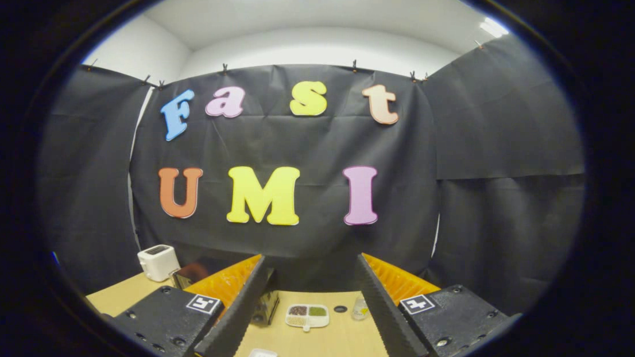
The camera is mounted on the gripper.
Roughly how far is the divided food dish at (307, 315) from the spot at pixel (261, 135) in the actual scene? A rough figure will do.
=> 943 millimeters
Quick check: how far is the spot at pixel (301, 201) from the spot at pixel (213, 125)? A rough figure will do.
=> 669 millimeters
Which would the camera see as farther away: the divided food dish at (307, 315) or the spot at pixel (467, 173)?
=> the spot at pixel (467, 173)
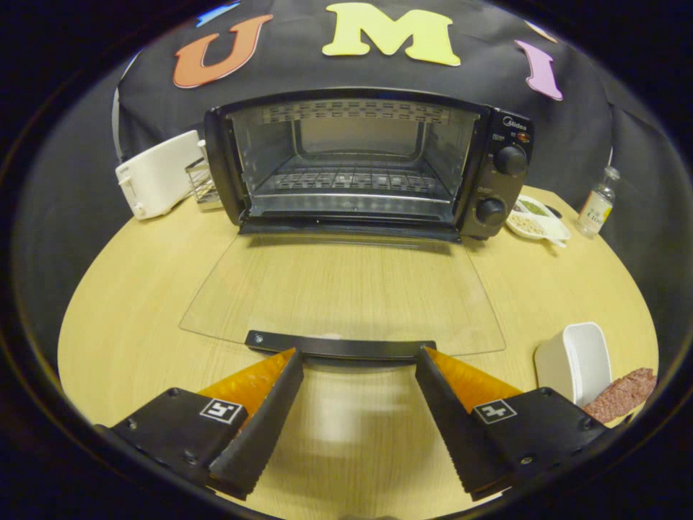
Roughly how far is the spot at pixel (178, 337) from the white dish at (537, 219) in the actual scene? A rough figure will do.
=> 552 millimeters
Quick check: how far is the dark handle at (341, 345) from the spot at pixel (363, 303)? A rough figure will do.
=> 58 millimeters
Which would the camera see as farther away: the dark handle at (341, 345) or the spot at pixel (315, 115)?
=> the spot at pixel (315, 115)
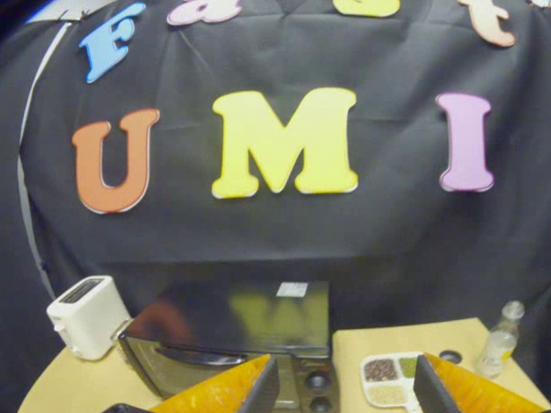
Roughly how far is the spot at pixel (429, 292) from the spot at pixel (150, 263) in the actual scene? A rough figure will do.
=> 786 millimeters
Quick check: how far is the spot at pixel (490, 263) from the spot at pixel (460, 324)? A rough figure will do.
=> 231 millimeters
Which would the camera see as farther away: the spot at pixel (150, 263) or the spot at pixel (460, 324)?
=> the spot at pixel (150, 263)
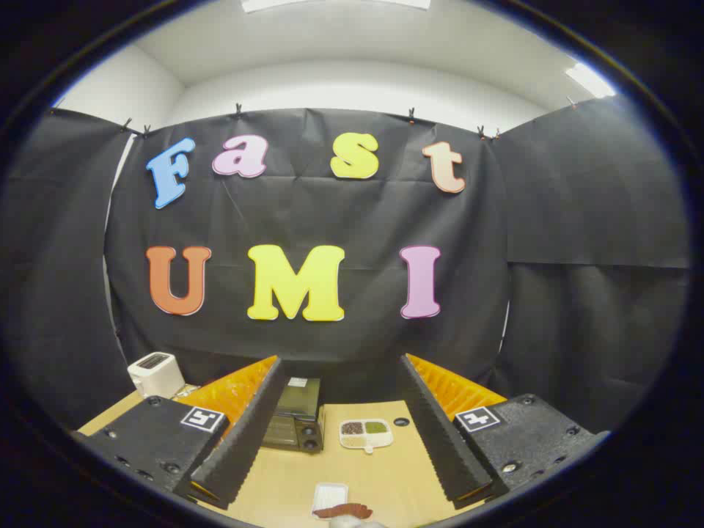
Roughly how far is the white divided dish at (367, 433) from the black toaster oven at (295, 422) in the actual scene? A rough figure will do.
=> 285 millimeters
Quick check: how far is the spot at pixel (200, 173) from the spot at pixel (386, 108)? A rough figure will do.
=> 904 millimeters
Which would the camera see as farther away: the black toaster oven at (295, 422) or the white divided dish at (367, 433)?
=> the white divided dish
